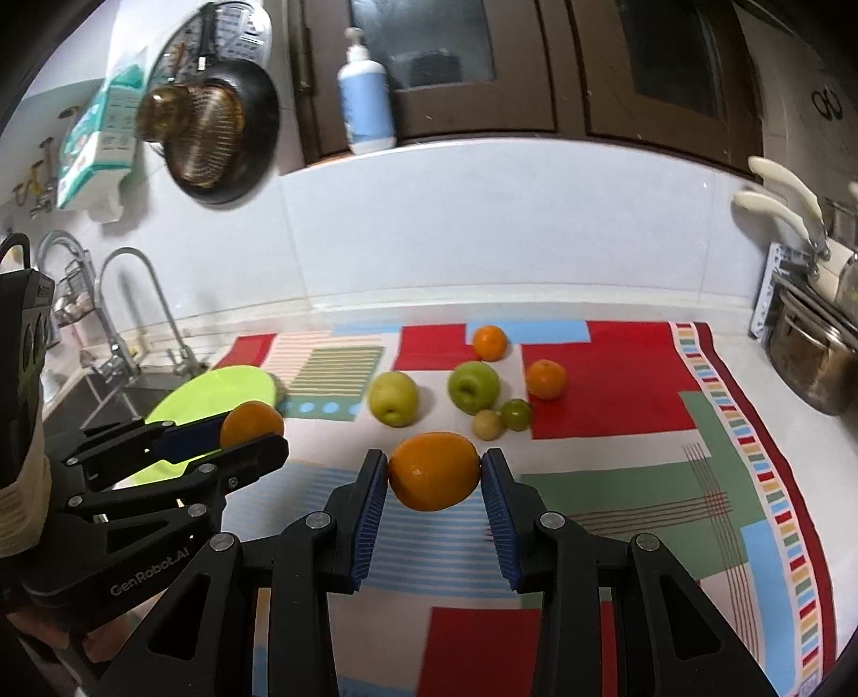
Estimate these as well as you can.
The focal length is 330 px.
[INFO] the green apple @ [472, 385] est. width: 0.05 m
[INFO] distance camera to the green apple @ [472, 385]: 0.29 m
